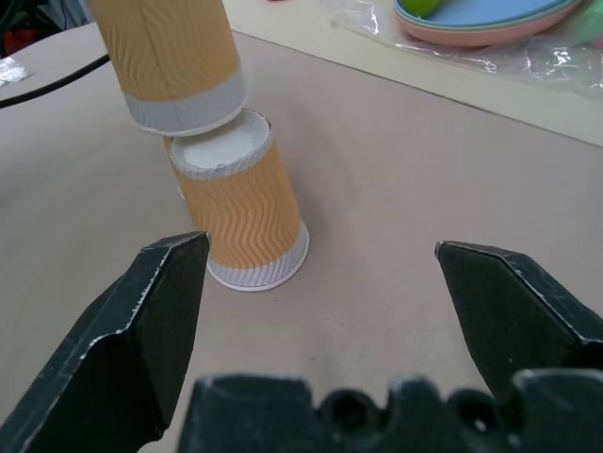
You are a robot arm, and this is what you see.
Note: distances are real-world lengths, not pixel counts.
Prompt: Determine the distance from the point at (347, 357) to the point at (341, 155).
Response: 17.1 cm.

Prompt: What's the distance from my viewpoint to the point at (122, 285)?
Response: 6.5 cm.

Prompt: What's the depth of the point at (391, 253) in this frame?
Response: 23.8 cm.

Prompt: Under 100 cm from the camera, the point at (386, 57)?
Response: Yes.

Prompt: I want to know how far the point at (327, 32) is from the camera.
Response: 48.0 cm.

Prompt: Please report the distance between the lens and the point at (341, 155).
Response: 31.0 cm.

